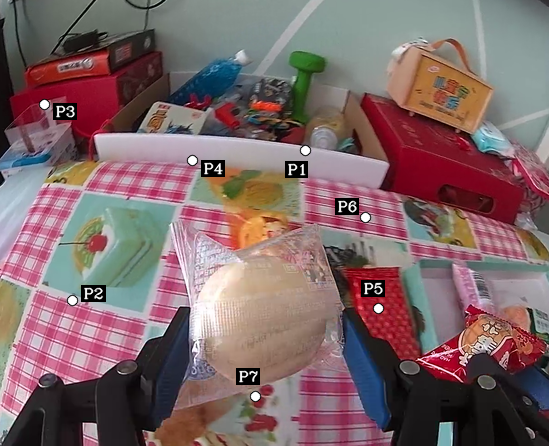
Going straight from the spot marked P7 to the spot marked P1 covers 11.0 inches.
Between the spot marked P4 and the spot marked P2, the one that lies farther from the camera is the spot marked P4.
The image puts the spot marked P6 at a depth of 12.2 inches.
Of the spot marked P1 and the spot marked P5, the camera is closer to the spot marked P5.
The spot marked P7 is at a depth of 6.9 inches.
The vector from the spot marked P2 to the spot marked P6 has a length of 12.3 inches.
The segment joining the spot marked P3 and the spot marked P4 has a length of 14.3 inches.
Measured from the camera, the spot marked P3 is 14.5 inches away.
